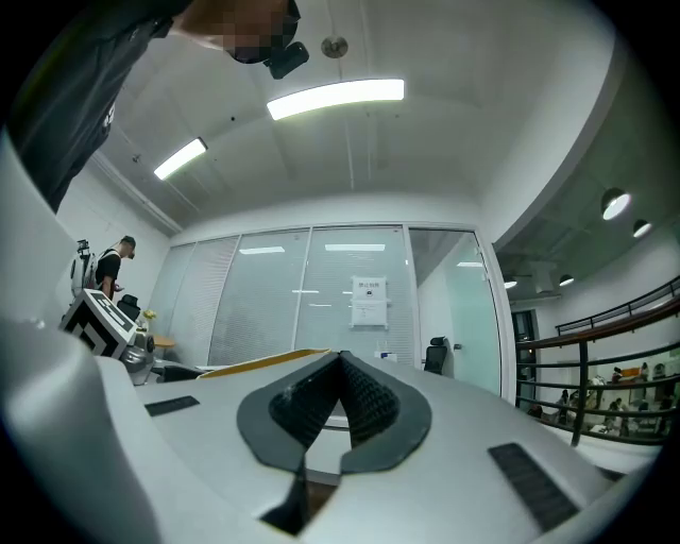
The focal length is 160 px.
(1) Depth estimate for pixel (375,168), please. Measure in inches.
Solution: About 86.1 in
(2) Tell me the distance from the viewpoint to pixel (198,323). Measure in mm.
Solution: About 1569 mm
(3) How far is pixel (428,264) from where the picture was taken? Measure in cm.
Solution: About 212.9 cm
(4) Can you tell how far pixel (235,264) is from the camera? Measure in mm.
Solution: About 1822 mm
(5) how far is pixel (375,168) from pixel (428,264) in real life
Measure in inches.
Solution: About 64.7 in
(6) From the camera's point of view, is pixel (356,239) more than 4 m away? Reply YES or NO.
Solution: NO
